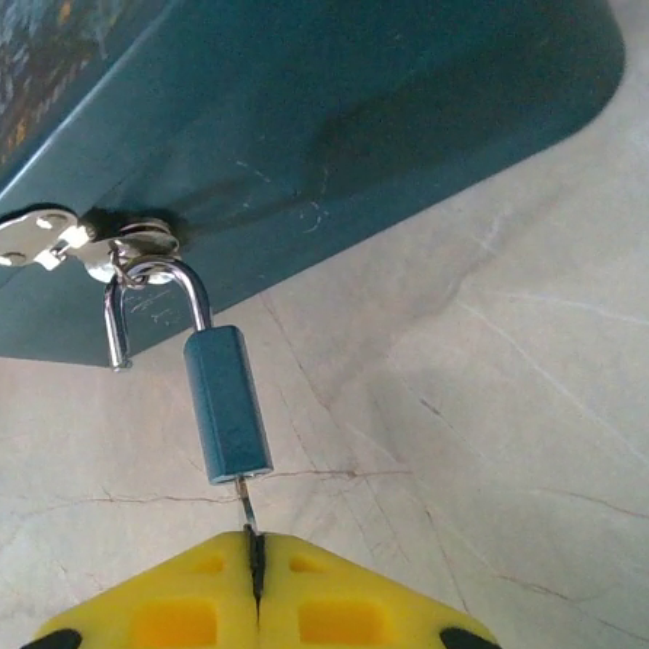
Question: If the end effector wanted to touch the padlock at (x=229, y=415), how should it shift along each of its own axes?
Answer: 5 millimetres to the left, 22 millimetres up and 10 millimetres forward

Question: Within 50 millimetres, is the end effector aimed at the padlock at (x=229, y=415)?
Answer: yes

